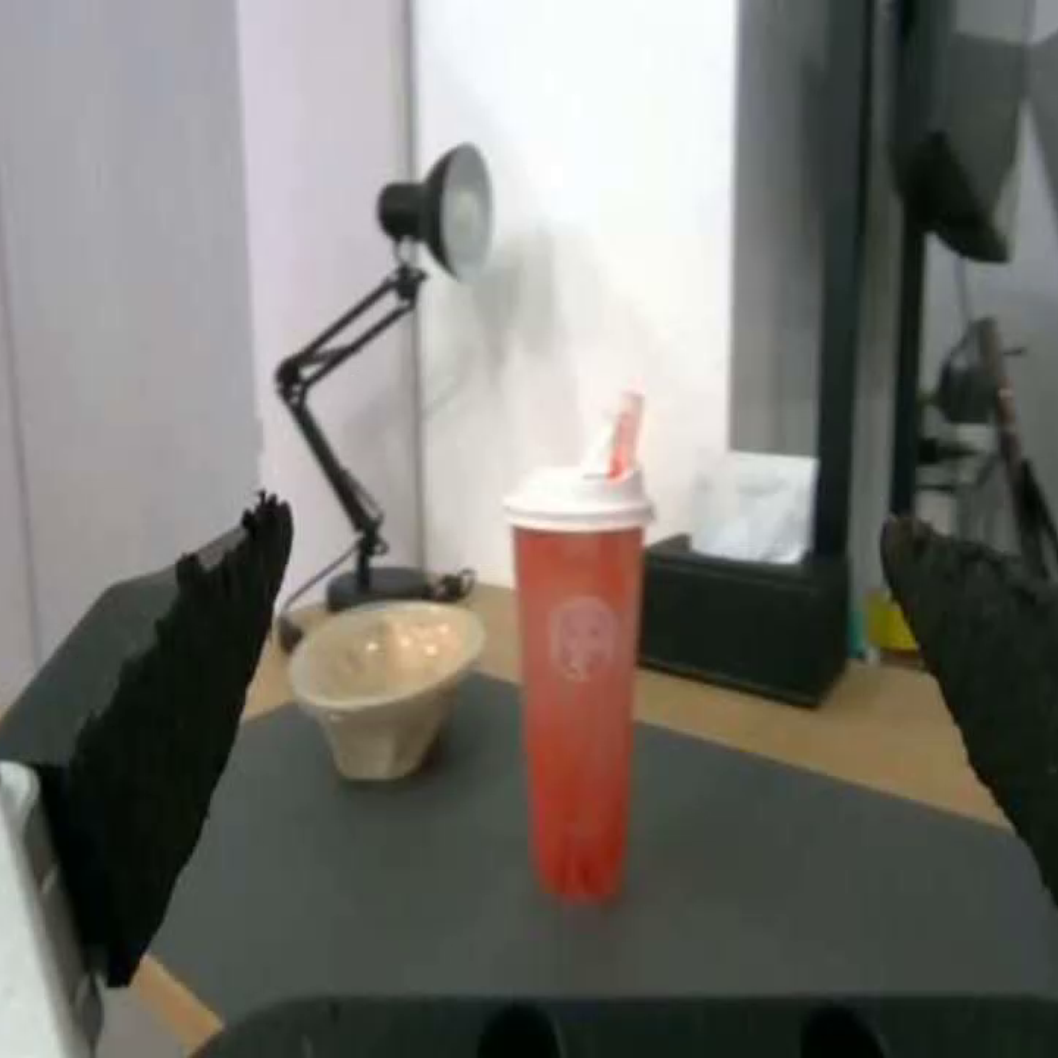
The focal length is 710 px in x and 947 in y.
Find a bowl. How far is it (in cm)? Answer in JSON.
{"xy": [378, 670], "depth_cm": 64.7}
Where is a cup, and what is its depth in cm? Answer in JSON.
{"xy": [579, 523], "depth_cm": 38.2}
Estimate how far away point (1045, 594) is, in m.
0.091
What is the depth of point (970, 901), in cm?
41.6
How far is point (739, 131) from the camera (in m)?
0.846
